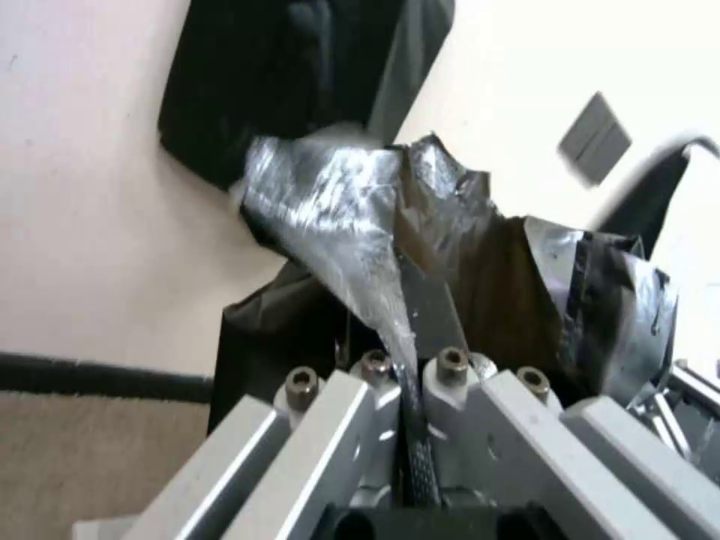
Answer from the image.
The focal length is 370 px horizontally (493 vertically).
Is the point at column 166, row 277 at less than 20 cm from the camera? Nope
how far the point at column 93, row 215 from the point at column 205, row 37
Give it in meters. They're about 0.226 m apart.
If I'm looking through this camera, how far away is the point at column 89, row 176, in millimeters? Roughly 429 mm.
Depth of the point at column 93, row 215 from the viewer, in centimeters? The camera is 45.4 cm from the point at column 93, row 215.
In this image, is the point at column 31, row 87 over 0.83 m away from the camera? Nope
